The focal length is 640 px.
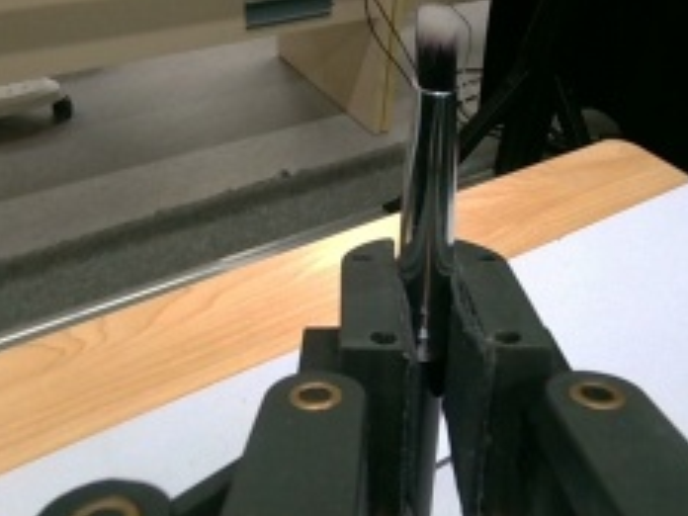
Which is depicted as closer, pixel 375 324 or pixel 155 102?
pixel 375 324

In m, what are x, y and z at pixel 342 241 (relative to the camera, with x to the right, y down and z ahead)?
(-0.001, -0.012, 0.459)

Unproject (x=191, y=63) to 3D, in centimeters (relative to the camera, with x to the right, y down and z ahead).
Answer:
(-47.8, -60.9, 201.3)

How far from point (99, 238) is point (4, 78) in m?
0.36

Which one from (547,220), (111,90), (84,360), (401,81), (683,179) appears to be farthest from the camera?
(111,90)

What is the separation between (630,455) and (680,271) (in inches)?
16.31

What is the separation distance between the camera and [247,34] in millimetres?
1392

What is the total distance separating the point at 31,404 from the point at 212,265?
3.237 feet

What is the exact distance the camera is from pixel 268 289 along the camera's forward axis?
41.7 centimetres

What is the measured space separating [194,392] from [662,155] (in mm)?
1314

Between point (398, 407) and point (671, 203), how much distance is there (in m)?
0.47

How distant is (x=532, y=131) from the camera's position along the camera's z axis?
4.962 ft

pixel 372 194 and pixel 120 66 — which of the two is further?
pixel 120 66

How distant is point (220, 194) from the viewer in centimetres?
150.2

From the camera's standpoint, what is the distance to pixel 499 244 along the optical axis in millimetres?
465

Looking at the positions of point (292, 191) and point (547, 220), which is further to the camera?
point (292, 191)

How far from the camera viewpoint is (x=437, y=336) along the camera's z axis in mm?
95

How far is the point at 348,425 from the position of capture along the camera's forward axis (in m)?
0.07

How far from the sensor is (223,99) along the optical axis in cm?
185.0

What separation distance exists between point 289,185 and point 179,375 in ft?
3.98

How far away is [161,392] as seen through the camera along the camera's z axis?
13.85 inches

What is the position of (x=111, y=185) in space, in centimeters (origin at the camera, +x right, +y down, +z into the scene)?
(-54.5, -17.0, 150.7)

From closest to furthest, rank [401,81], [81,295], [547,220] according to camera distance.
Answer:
[547,220], [81,295], [401,81]
